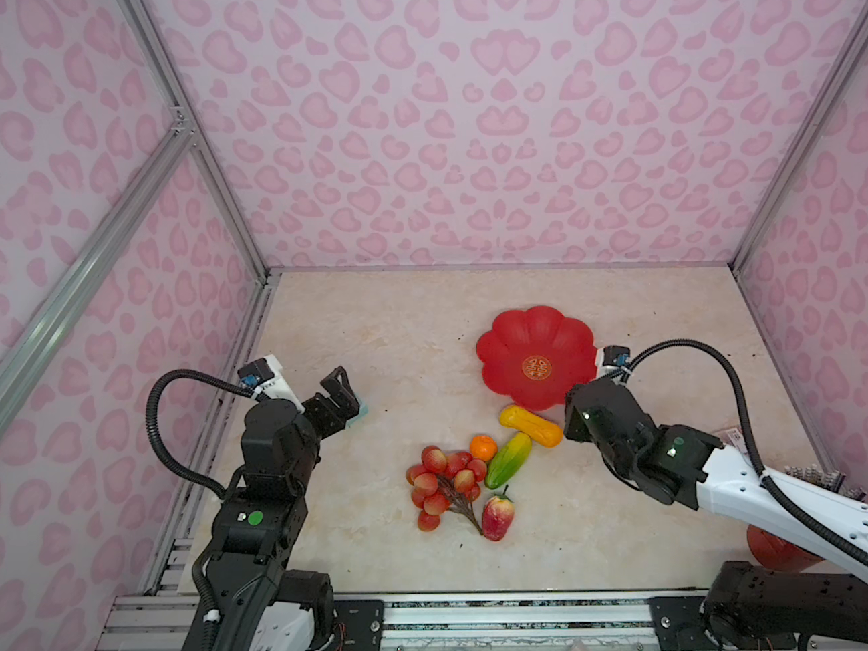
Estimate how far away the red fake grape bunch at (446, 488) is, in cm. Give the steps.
Edges: (413, 488), (480, 488)
Actual span ≈ 11.5 cm
Span in the image = 480 - 413 = 67 px
Focal length ≈ 500 px
Distance from the camera = focal length × actual span / span in the image = 500 × 11.5 / 67 = 85.8 cm
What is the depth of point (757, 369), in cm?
105.5
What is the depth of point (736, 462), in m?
0.536
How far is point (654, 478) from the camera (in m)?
0.562
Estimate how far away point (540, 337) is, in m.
1.084
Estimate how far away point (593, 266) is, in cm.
125.9
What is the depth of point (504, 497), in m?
0.844
